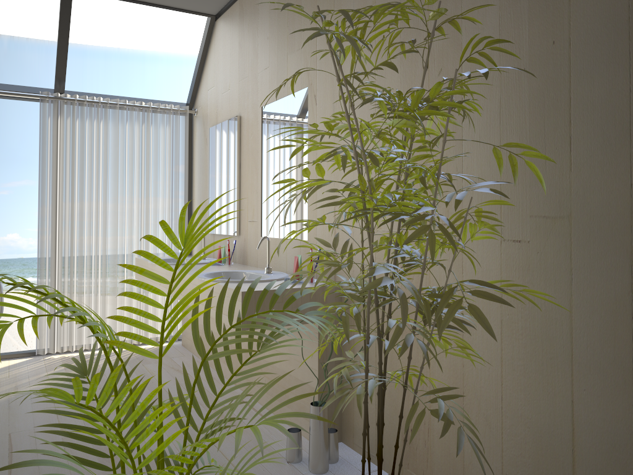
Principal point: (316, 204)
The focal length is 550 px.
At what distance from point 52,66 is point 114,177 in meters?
10.9

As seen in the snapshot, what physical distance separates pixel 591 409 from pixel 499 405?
35 centimetres

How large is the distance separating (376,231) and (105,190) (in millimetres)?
2905

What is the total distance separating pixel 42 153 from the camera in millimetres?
4331

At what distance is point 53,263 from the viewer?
14.2 ft

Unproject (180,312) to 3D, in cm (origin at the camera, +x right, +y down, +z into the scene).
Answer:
(-29, 23, 115)

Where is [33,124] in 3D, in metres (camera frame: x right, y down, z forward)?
(-6.99, -1.98, 13.52)

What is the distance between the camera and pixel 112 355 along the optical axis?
4402 millimetres

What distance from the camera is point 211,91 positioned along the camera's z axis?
4.57 meters

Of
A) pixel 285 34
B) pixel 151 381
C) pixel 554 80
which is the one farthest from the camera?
pixel 151 381

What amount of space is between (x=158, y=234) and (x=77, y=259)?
669 millimetres

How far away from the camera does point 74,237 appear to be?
14.4 ft

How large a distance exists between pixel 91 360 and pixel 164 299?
3.48 meters

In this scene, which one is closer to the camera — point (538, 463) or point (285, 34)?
point (538, 463)

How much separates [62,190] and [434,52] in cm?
339

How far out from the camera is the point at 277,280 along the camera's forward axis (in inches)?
114

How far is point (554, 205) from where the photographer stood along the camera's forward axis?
1667mm

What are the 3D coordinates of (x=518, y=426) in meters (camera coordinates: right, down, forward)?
(0.66, 0.72, 1.77)

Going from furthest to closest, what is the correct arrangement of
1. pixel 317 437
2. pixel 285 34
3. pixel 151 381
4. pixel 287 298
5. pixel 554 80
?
pixel 151 381
pixel 285 34
pixel 287 298
pixel 317 437
pixel 554 80

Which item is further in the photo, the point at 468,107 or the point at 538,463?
the point at 468,107

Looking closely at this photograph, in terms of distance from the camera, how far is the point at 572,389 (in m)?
1.61

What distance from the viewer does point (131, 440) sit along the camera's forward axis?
107 inches

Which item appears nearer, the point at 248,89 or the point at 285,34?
the point at 285,34
